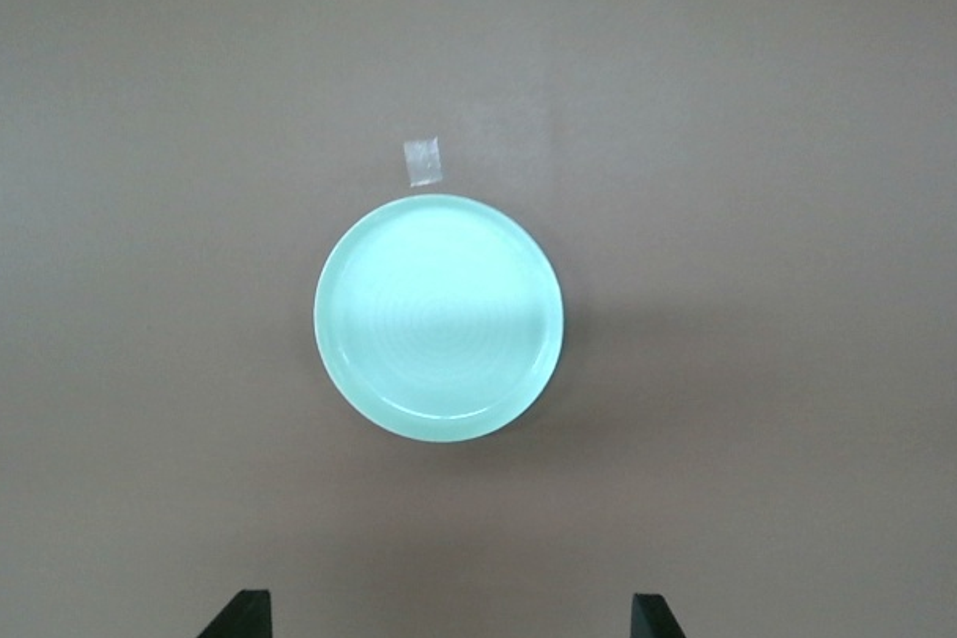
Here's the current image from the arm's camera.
which direction should the robot hand go, and how much, to face the green plate seen at (438, 315) straight on
[centimetres] Tell me briefly.
The move is 3.0 centimetres left and 8.1 centimetres up.
What's the remaining forward stroke to the green plate seen at (438, 315)? [centimetres] Tell me briefly.
About 30.8 centimetres.
